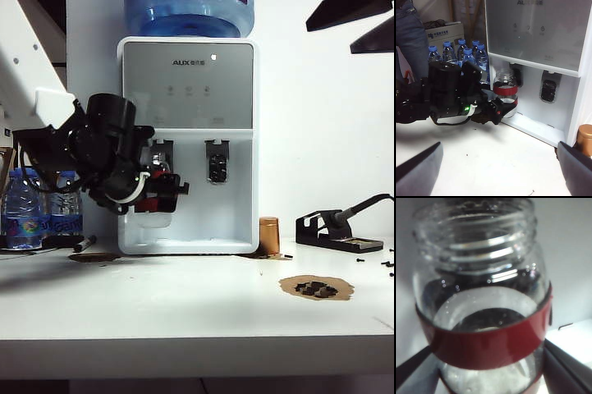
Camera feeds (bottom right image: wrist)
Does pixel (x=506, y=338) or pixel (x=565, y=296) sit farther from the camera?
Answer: pixel (x=565, y=296)
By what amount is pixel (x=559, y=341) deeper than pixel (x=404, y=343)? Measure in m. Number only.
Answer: 0.115
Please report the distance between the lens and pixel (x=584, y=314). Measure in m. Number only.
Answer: 0.240
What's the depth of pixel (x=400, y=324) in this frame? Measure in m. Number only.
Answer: 0.113
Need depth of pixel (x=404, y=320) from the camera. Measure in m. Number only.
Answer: 0.116
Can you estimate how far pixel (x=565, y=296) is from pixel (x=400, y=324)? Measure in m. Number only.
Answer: 0.164
